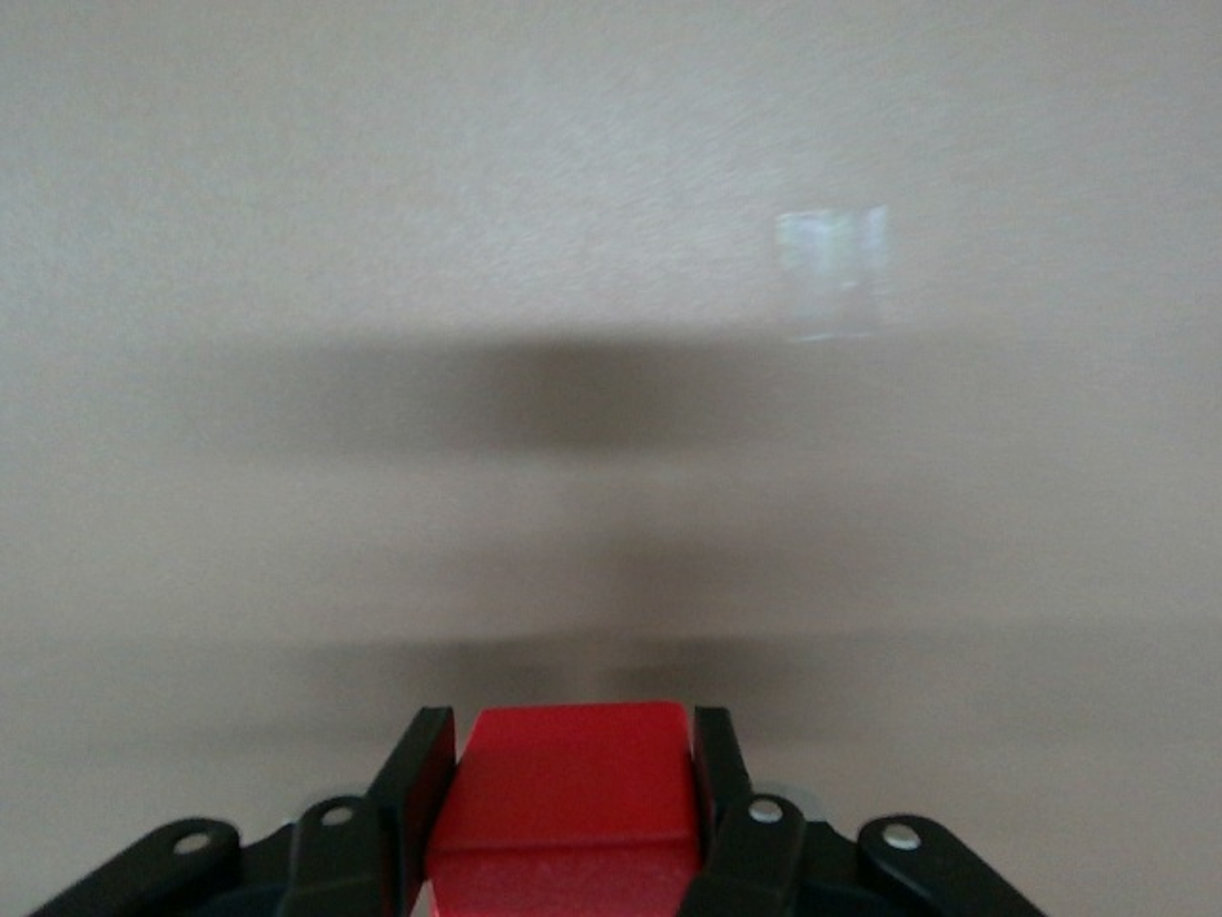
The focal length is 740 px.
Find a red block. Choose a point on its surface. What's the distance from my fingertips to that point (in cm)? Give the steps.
Where the fingertips would meet: at (570, 746), depth ≈ 16.4 cm
Red block: at (566, 820), depth ≈ 13.3 cm
Ahead = object depth - fingertip depth = 13.3 - 16.4 = -3.1 cm
Right of the fingertips ≈ 0.1 cm
Down from the fingertips ≈ 0.2 cm
Distance = sqrt(ahead^2 + right^2 + down^2) = sqrt((-3.1)^2 + 0.1^2 + 0.2^2) = 3.1 cm
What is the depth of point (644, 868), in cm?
12.9
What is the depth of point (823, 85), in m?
0.164
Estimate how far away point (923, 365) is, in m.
0.177
